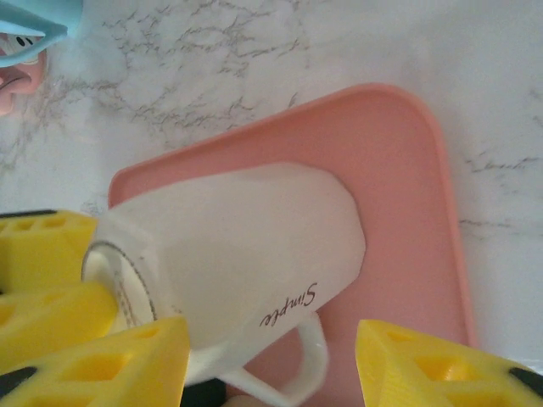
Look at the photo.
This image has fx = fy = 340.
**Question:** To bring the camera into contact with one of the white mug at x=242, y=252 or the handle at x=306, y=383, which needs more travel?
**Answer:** the handle

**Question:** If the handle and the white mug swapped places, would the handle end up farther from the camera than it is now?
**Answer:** no

